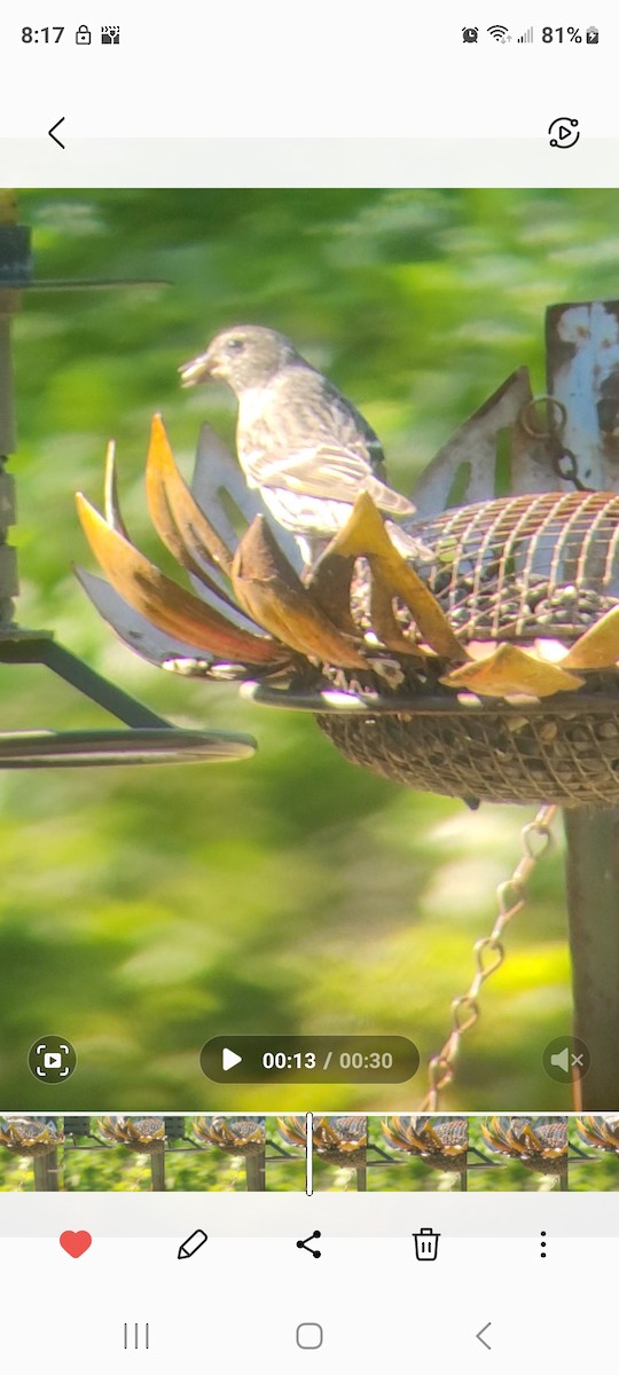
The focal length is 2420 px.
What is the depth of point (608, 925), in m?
1.118
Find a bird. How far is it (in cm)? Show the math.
Position in the image: (297, 438)
Endpoints: (220, 332), (413, 556)
Apparent size = √((413 - 220)² + (556 - 332)²) = 296 px
Actual size ≈ 12.7 cm
Depth = focal length · actual size / apparent size = 2420 · 12.7 / 296 = 103.8 cm
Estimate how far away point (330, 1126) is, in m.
1.197
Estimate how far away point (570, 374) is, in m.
1.087
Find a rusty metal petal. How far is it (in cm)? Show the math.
Position in the image: (166, 596)
Endpoints: (76, 501), (269, 662)
Apparent size = √((269 - 76)² + (662 - 501)²) = 251 px
Actual size ≈ 9.1 cm
Depth = focal length · actual size / apparent size = 2420 · 9.1 / 251 = 87.7 cm
